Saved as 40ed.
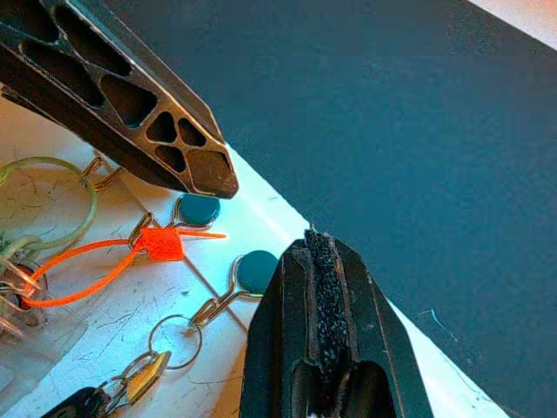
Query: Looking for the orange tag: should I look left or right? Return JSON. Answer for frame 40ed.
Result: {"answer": "left"}
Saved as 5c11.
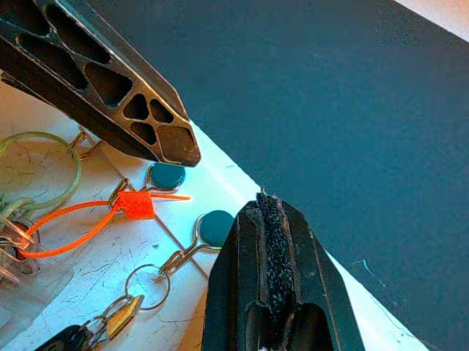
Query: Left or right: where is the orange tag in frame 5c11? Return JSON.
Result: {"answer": "left"}
